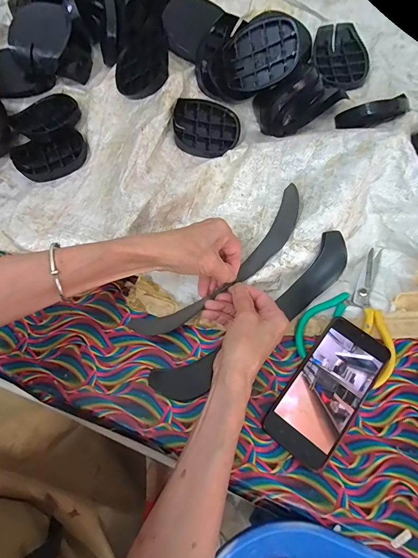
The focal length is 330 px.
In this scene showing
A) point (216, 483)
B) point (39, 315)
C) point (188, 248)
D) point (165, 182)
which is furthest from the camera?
point (165, 182)

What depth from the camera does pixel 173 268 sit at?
35.4 cm

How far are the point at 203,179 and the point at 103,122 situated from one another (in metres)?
0.215

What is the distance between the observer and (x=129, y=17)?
21.02 inches

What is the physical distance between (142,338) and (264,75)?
45.5 cm

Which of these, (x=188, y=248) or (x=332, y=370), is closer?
(x=188, y=248)

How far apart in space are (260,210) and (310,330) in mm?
180

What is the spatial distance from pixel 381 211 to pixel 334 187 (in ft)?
0.274

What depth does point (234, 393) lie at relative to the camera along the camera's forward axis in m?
0.315

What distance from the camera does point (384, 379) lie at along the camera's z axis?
0.389 meters

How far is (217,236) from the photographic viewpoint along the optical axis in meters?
0.364

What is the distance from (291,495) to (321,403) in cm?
9.7

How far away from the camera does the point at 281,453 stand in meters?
0.358

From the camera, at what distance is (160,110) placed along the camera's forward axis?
0.501 metres

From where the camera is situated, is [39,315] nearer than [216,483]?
No

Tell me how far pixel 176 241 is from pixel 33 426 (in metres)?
0.336

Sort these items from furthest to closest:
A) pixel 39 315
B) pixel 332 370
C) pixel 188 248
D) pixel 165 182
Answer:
pixel 165 182, pixel 39 315, pixel 332 370, pixel 188 248

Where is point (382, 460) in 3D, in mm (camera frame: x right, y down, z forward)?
(189, 197, 358)

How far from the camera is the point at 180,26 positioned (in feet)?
1.785

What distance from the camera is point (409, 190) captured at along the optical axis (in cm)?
42.3

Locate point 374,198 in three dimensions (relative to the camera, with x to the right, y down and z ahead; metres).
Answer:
(0.225, -0.110, 0.449)

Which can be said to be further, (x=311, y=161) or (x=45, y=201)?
(x=45, y=201)

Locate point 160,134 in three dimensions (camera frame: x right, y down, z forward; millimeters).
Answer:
(-73, -214, 491)
